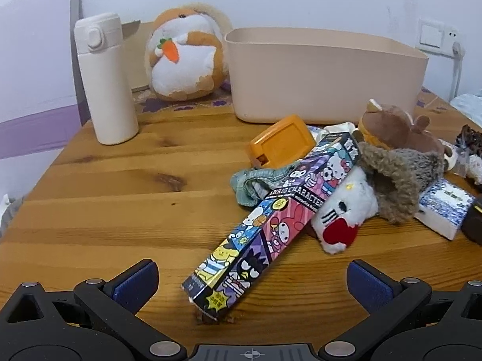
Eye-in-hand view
Prompt: To pick up the cartoon-printed box near 219,282, how wide is it across? Roughly is fine. Tell me briefly.
Response: The cartoon-printed box near 219,282: about 32 millimeters.

Prompt: Tell which is farther away: the hamster plush near 186,65 or the cartoon-printed box near 219,282. Tell me briefly.
Response: Looks like the hamster plush.

